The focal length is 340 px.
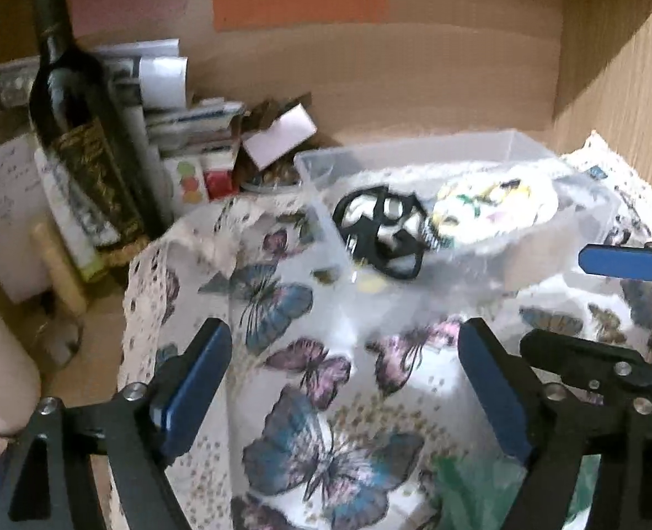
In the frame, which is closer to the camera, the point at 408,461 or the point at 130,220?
the point at 408,461

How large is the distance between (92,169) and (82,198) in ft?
0.079

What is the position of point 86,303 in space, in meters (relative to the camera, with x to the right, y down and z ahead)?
(-0.228, 0.042, 0.264)

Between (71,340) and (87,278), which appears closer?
(71,340)

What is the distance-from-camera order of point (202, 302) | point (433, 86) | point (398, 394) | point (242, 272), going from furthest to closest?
point (433, 86) > point (242, 272) > point (202, 302) > point (398, 394)

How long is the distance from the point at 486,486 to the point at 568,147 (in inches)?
20.87

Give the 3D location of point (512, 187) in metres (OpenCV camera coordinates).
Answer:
(0.142, -0.057, 0.225)

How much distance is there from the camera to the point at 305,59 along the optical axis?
33.9 cm

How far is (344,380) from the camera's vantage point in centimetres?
20.0

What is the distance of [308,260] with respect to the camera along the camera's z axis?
28.9cm

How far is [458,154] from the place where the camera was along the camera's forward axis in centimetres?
32.3

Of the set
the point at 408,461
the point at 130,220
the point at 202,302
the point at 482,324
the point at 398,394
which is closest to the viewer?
the point at 482,324

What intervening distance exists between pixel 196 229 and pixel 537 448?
252 millimetres

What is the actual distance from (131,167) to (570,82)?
601 mm

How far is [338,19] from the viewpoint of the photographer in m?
0.313

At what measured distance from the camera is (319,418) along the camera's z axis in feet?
0.592

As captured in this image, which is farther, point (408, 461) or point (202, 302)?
point (202, 302)

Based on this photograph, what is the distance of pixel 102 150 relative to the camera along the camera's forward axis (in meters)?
0.184

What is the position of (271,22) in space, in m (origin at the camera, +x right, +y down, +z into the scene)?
(-0.065, -0.265, 0.302)

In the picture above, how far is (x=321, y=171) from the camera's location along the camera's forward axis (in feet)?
0.989

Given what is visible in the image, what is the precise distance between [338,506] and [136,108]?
29.5 centimetres

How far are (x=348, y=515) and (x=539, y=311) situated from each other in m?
0.199

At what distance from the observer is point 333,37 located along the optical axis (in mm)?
327
